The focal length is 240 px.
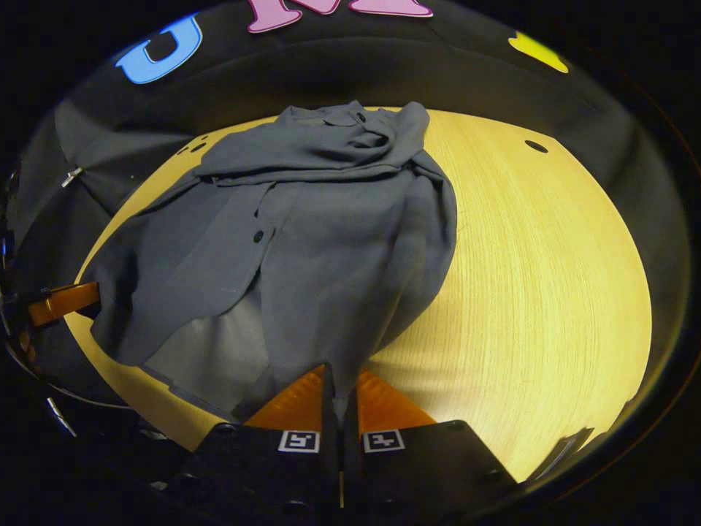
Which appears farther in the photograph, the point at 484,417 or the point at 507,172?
the point at 507,172

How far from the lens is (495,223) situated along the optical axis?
0.694 ft

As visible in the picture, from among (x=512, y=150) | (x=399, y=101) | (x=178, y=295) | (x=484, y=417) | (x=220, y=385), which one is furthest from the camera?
(x=399, y=101)

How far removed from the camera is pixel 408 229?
202 mm

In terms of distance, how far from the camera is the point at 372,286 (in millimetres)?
176

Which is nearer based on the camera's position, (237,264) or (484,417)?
(484,417)

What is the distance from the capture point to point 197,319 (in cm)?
17.2

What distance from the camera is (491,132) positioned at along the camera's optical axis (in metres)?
0.350

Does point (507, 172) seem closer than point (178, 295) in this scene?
No

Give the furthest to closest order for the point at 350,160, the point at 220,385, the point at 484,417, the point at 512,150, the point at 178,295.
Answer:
the point at 512,150 > the point at 350,160 > the point at 178,295 > the point at 220,385 > the point at 484,417

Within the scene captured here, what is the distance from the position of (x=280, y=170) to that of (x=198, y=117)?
0.562m

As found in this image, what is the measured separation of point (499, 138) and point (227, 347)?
565mm

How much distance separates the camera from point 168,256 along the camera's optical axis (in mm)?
238

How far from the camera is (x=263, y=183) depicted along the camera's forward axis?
0.294 m

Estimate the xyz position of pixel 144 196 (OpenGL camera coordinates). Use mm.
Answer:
(-515, 198, -396)

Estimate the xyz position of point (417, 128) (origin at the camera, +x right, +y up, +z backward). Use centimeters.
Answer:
(10.2, 22.4, -28.4)

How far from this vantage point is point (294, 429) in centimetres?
6.7

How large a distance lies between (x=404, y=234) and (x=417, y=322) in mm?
85

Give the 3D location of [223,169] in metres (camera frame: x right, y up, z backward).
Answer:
(-0.185, 0.159, -0.286)

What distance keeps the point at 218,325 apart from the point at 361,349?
120 millimetres

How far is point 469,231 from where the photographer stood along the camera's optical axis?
210 mm

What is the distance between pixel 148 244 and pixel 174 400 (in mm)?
272

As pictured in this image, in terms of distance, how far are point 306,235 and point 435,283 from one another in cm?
12.8
